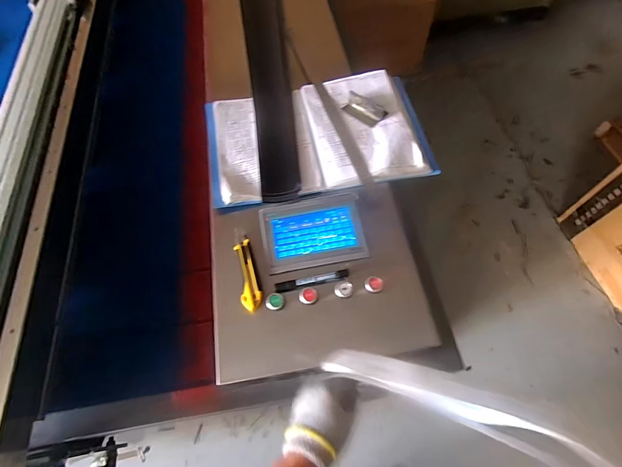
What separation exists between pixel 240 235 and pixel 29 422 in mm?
408

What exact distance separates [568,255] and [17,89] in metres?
1.834

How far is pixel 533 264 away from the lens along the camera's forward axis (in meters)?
1.355

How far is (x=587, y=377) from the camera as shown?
1.201 metres

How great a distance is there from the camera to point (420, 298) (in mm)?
608

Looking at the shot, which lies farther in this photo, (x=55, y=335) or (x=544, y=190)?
(x=544, y=190)

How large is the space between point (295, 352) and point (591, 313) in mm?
1286

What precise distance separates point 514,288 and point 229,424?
1156 millimetres

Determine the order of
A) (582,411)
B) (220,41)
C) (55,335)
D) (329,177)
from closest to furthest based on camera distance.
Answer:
(55,335)
(329,177)
(220,41)
(582,411)

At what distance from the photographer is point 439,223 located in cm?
142.4

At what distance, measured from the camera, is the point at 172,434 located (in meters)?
1.080

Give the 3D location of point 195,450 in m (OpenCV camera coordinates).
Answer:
(-0.367, 0.688, 1.077)

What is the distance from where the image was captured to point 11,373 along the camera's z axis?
46.4 centimetres

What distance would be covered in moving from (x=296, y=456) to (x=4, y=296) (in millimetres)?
496

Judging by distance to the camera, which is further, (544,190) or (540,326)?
(544,190)

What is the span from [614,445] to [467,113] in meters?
1.432

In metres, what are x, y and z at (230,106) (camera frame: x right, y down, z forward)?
(-0.193, -0.305, 0.818)

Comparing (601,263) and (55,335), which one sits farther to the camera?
(601,263)

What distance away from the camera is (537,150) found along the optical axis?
165.6 cm

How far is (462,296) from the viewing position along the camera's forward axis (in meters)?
1.341

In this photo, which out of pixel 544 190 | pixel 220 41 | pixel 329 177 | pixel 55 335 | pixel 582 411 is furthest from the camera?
pixel 544 190

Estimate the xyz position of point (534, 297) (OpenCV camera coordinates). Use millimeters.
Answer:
(864, 247, 1312)

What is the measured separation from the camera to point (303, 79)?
857 mm
